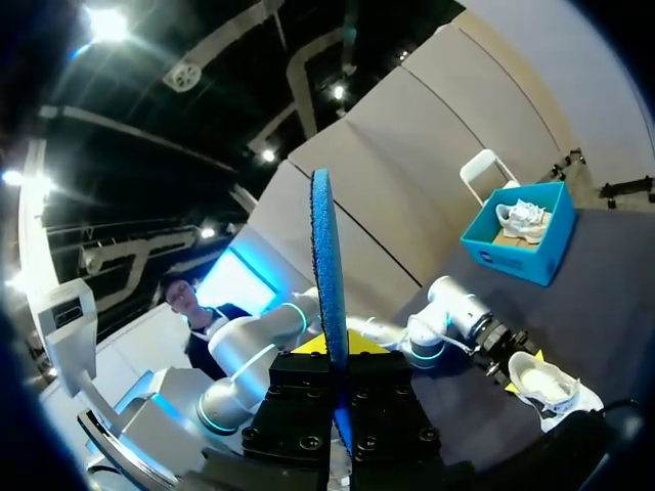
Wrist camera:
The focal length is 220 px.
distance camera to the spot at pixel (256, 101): 3.52 m
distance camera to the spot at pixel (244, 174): 4.92 m
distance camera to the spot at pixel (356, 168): 1.73 m
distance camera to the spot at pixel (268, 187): 1.72 m
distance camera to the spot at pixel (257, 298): 1.88 m
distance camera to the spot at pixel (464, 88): 1.32 m
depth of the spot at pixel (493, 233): 0.74 m
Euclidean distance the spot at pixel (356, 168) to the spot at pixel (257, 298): 1.47 m
